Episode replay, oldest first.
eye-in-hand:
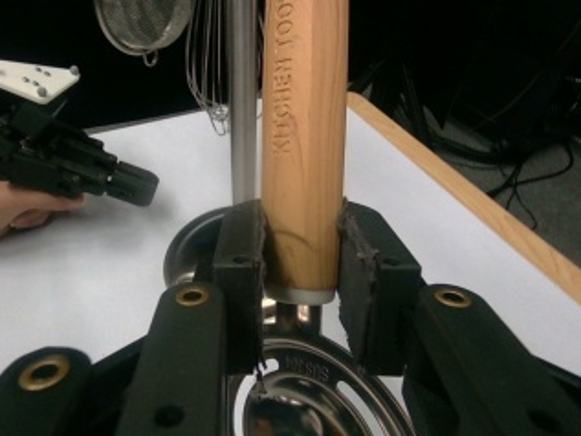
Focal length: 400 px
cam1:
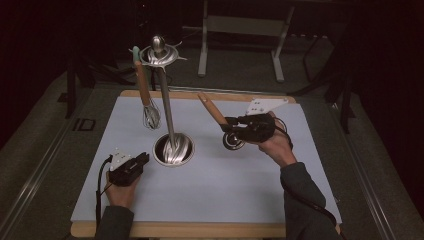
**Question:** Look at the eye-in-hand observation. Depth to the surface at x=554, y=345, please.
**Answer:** I'd say 33.5 centimetres.

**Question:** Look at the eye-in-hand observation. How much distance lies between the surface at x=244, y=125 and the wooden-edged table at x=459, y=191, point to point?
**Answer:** 31.8 centimetres

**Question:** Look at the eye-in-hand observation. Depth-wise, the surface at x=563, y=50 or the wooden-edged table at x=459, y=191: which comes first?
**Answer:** Going with the wooden-edged table at x=459, y=191.

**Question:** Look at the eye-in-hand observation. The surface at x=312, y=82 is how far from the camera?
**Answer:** 9.6 centimetres or so.

